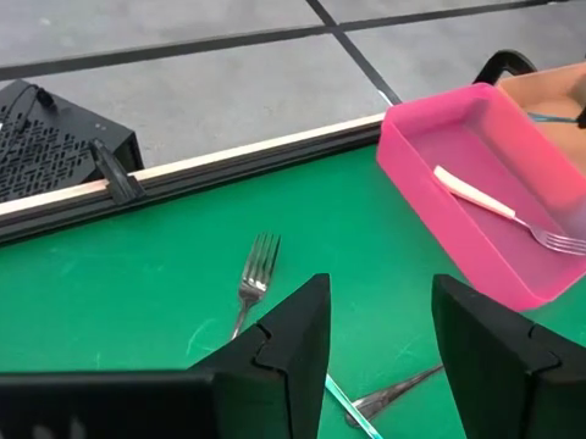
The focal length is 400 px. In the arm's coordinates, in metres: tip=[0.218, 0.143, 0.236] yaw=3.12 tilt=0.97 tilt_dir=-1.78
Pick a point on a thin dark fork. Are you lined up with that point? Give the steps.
Thin dark fork: at (261, 260)
Spot straight below the gripper: (277, 419)
Error right in the image ~ -0.028 m
Error up in the image ~ 0.131 m
Image right, in the arm's axes = (cos(yaw), sin(yaw)) = (cos(3.12), sin(3.12)) = (-1.000, 0.022)
Image up, in the arm's axes = (-sin(yaw), cos(yaw)) = (-0.022, -1.000)
Move = error right * image right + error up * image up = -0.028 * (-1.000, 0.022) + 0.131 * (-0.022, -1.000) = (0.025, -0.132) m
Goal = tip + move = (0.218, 0.143) + (0.025, -0.132) = (0.243, 0.011) m
Length of the move = sqrt(0.025**2 + (-0.132)**2) = 0.134 m
Lined up (within 0.02 m)? 0.134 >= 0.02, so no
